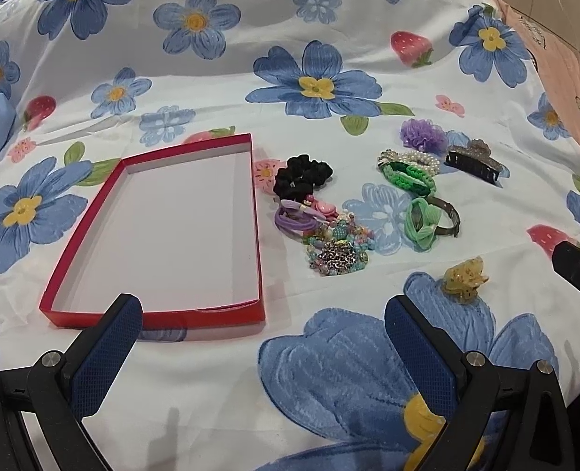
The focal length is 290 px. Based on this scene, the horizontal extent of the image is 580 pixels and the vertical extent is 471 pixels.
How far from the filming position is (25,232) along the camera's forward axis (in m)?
0.289

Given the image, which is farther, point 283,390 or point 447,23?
point 447,23

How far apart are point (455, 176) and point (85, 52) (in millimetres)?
743

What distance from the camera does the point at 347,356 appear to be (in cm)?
17.7

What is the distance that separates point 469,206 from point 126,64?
2.229 feet

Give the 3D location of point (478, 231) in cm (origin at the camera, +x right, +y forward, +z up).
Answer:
(21.7, 28.3, 0.1)

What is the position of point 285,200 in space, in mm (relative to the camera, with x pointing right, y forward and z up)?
(-4, 309, 38)

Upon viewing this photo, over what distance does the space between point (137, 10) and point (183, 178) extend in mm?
413

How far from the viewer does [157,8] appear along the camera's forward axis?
406mm

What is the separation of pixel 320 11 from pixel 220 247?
1.886 feet

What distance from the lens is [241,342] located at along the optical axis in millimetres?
183

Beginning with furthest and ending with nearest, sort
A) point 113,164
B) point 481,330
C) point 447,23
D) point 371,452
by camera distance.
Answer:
point 447,23, point 113,164, point 481,330, point 371,452

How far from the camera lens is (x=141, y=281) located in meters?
0.249

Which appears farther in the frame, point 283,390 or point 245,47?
point 245,47

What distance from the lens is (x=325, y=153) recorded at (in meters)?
0.390

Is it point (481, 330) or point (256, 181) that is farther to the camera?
point (256, 181)

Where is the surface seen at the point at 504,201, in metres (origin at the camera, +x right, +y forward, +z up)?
(0.298, 0.317, 0.039)

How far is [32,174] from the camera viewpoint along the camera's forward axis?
1.222 feet

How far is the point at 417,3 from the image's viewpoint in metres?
0.497

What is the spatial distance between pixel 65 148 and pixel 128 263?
1.223 ft

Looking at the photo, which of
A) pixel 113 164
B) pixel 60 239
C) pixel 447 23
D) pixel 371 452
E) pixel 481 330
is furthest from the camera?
pixel 447 23

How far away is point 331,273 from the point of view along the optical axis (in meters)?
0.254

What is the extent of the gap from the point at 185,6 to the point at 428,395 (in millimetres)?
675
